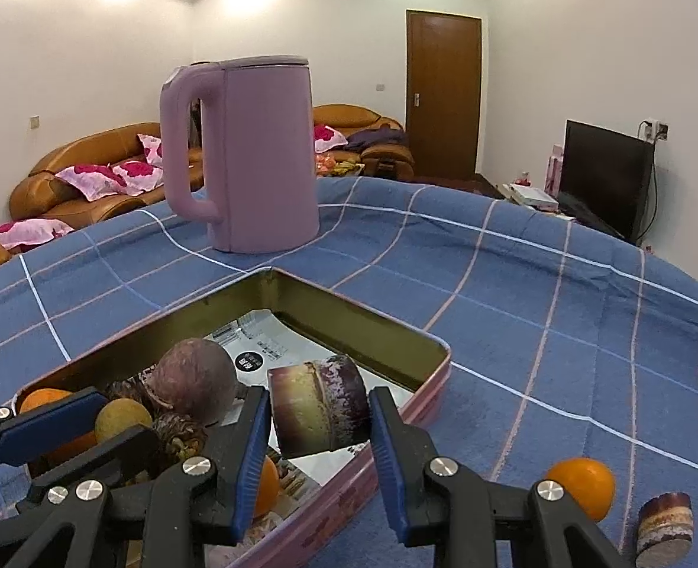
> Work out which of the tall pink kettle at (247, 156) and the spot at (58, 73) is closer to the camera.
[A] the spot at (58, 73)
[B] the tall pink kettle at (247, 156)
B
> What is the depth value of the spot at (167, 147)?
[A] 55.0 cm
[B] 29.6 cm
B
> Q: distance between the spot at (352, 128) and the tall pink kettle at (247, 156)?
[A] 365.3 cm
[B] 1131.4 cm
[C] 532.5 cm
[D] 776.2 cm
A
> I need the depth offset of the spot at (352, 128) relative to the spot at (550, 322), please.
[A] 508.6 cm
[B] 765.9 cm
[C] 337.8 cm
C
